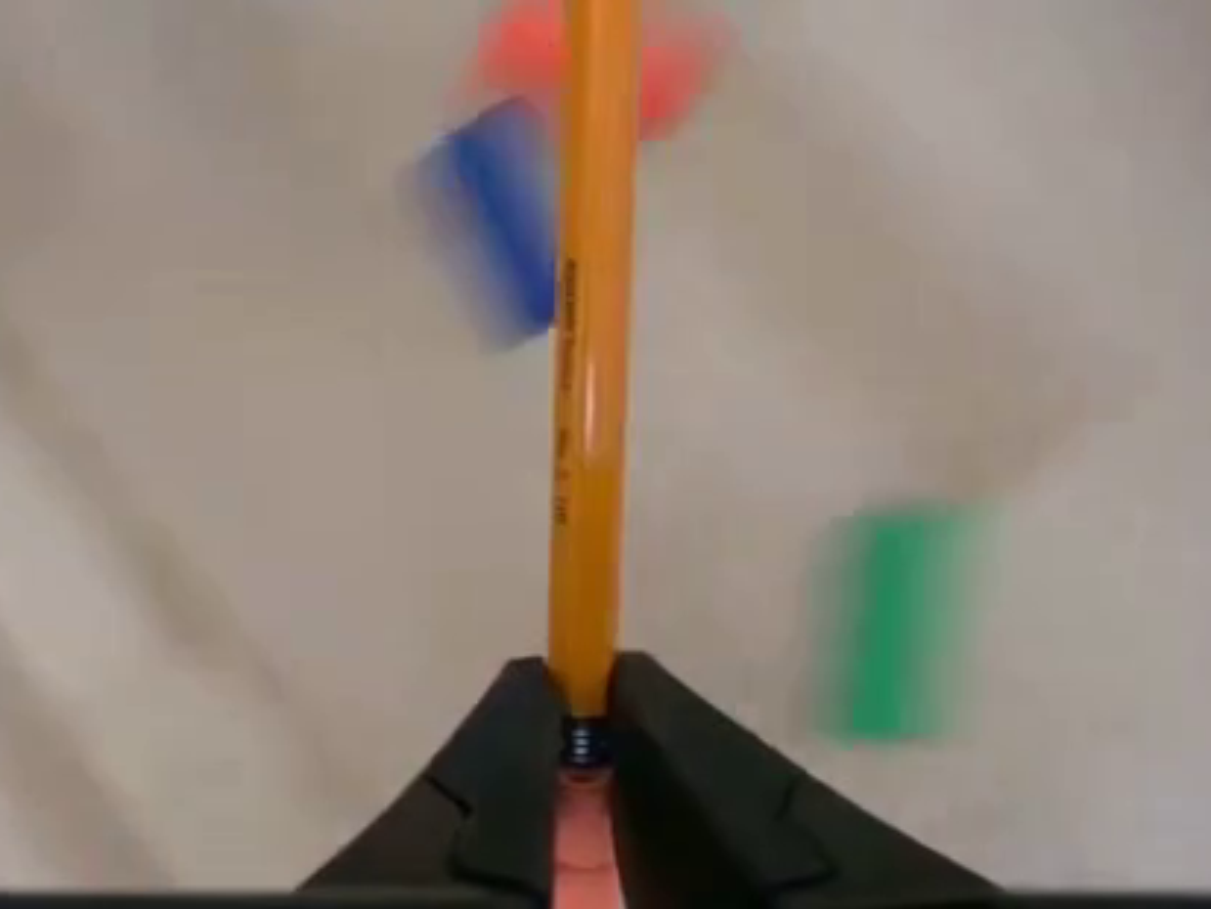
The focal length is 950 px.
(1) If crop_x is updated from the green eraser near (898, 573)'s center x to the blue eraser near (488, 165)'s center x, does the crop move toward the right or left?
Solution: Left.
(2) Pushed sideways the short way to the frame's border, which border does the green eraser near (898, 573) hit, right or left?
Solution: Right.
